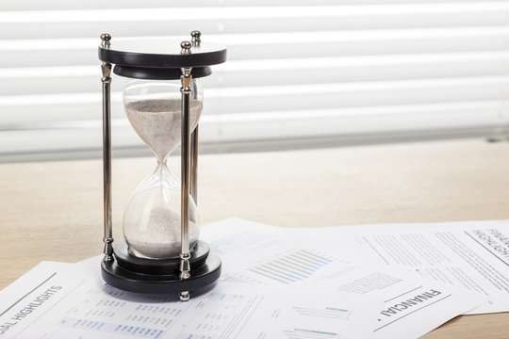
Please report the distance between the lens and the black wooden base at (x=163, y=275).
882 millimetres
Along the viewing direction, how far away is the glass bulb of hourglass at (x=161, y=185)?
893 millimetres
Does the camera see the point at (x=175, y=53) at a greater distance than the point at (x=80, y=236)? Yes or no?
No
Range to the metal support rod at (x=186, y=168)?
866 millimetres
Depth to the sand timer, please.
891 millimetres
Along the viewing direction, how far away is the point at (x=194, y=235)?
902 millimetres
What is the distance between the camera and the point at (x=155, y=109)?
860 millimetres
